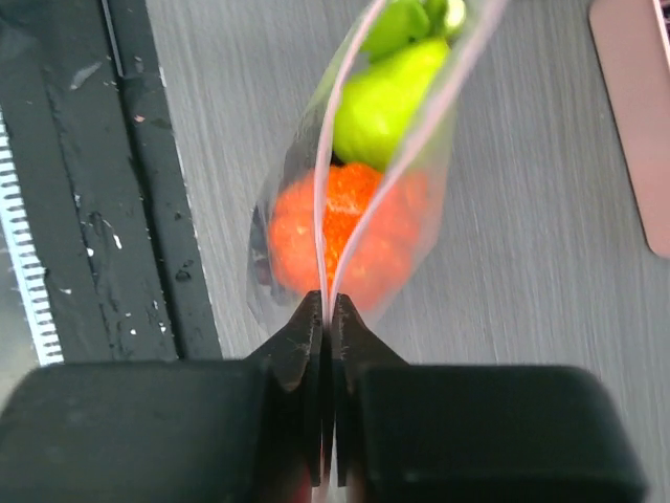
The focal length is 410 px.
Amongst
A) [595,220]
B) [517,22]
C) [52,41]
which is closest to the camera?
[52,41]

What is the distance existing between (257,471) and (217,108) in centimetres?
39.7

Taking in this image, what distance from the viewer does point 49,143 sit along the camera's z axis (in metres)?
0.371

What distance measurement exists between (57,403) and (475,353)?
0.457 metres

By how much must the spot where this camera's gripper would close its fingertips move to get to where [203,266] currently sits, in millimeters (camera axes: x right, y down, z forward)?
(-128, -3, 254)

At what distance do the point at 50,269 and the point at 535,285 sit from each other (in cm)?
48.9

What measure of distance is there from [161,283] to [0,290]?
0.146 metres

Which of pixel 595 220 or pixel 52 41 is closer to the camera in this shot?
pixel 52 41

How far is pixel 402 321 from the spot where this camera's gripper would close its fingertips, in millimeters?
296

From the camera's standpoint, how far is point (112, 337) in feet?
1.303

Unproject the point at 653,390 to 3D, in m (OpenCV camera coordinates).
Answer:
(0.371, 0.163, 0.474)

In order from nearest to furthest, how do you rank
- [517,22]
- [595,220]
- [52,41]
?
[52,41] → [517,22] → [595,220]

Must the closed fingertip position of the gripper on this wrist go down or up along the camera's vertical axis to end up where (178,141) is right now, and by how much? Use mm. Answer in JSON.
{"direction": "up", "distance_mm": 121}

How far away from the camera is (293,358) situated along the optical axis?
84mm

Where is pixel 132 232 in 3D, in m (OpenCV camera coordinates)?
(-0.196, -0.018, 0.391)

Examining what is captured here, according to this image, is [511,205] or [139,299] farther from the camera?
[511,205]

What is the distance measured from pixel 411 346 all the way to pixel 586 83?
0.331m

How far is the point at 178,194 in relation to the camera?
0.407m

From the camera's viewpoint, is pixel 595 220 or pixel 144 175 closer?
pixel 144 175

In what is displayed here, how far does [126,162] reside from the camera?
383mm

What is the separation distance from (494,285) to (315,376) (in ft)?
1.311

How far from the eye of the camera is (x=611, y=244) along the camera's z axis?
44.8cm

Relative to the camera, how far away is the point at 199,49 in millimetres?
379

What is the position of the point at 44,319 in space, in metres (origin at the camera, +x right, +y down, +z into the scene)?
(-0.279, 0.065, 0.388)

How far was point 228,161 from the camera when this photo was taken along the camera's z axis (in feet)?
1.292

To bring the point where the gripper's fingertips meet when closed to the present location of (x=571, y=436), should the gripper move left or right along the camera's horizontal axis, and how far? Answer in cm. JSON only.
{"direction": "right", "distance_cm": 2.1}

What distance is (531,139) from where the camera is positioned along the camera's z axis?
424 millimetres
